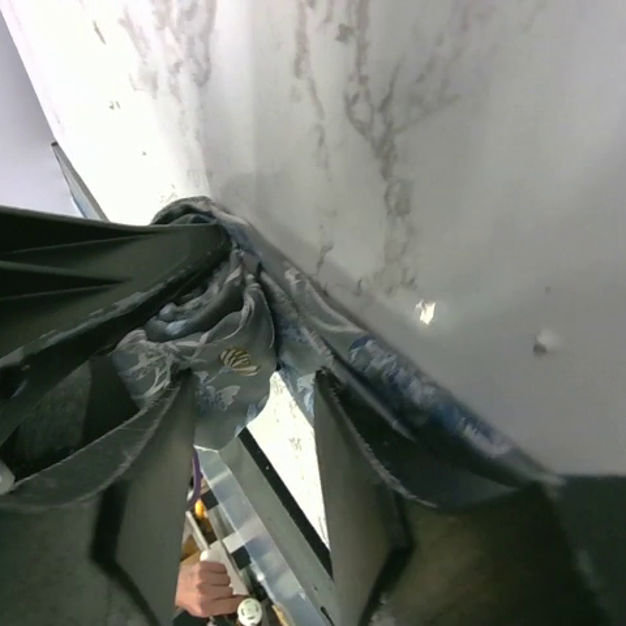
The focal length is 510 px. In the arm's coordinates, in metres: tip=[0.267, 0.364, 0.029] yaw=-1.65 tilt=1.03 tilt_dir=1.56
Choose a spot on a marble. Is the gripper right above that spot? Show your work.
Marble: at (462, 162)
Where the gripper would land: (299, 361)
Error right in the picture ≈ 0.027 m
Error up in the picture ≈ 0.086 m
Picture right, in the arm's axes = (cos(yaw), sin(yaw)) = (cos(-1.65), sin(-1.65)) = (-0.079, -0.997)
Picture up, in the arm's axes = (-sin(yaw), cos(yaw)) = (0.997, -0.079)
Move = error right × picture right + error up × picture up = 0.027 × (-0.079, -0.997) + 0.086 × (0.997, -0.079) = (0.084, -0.034) m
Target = tip + move = (0.267, 0.364) + (0.084, -0.034) = (0.351, 0.330) m
Distance to move = √(0.084² + (-0.034)²) = 0.091 m
Lined up (within 0.02 m)? 0.091 ≥ 0.02, so no
